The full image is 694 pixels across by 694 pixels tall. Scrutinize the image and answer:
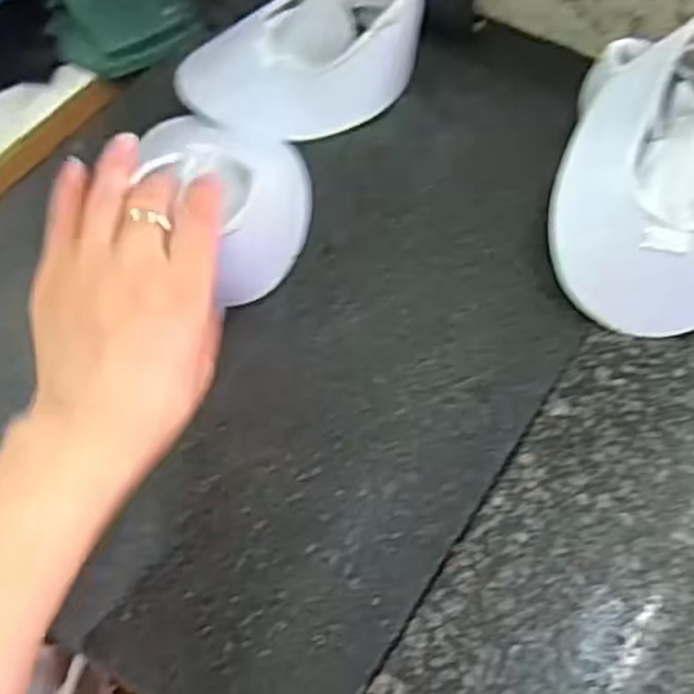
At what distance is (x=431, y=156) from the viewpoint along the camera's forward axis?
0.553m

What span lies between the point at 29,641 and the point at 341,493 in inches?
6.29

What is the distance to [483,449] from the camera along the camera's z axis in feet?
1.394

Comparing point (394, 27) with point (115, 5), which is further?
point (115, 5)

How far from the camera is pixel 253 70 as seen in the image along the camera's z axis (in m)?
0.564

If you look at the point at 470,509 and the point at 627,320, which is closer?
the point at 470,509

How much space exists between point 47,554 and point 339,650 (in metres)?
0.137

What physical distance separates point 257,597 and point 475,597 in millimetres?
108

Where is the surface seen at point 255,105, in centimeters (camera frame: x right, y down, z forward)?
(-5.6, -15.4, 56.0)

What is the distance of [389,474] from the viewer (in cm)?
42.2

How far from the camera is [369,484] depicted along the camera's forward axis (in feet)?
1.377

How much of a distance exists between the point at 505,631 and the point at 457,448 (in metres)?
0.103

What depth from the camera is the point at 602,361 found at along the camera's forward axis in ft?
1.467

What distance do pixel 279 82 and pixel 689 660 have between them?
1.422 feet

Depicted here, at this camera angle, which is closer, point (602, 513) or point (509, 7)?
point (602, 513)

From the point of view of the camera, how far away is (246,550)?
40.5 cm

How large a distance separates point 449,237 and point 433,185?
0.045 m

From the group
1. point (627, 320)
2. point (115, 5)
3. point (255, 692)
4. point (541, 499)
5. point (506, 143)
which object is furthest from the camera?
point (115, 5)

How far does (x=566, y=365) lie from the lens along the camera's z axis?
1.472ft

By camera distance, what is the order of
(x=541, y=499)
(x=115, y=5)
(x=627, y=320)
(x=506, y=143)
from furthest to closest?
(x=115, y=5) > (x=506, y=143) > (x=627, y=320) > (x=541, y=499)

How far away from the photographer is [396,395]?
17.67 inches

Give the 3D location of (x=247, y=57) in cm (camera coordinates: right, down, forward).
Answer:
(-6.1, -18.5, 56.6)

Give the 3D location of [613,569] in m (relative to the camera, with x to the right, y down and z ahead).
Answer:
(0.133, 0.111, 0.378)
